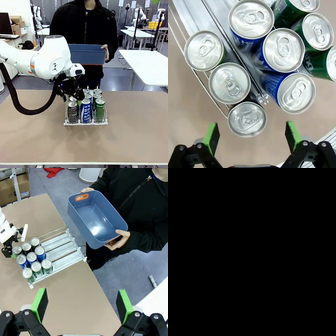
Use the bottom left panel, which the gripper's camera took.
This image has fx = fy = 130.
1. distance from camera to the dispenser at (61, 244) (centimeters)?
Roughly 82.6 centimeters
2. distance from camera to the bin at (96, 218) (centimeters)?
Roughly 70.1 centimeters
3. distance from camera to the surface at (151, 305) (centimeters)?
Roughly 79.3 centimeters
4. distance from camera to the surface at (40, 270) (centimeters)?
Roughly 59.7 centimeters
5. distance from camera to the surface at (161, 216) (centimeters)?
Roughly 55.9 centimeters
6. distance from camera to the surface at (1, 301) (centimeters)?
Roughly 60.3 centimeters
